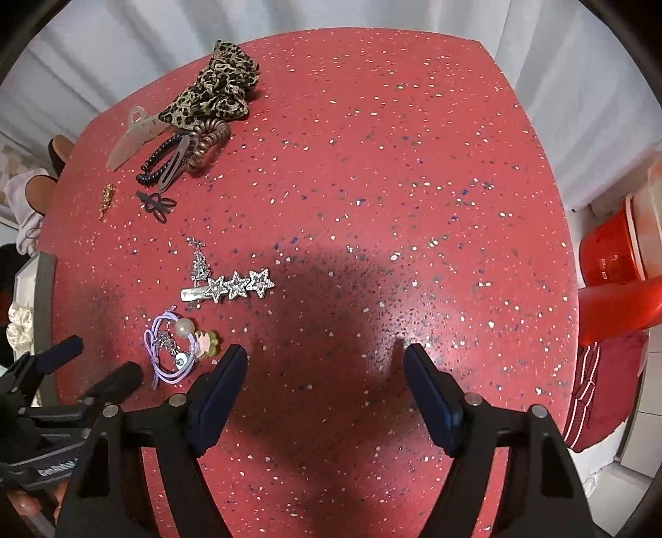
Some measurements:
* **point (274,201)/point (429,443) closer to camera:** point (429,443)
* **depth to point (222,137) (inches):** 7
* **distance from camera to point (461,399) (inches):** 3
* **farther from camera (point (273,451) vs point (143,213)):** point (143,213)
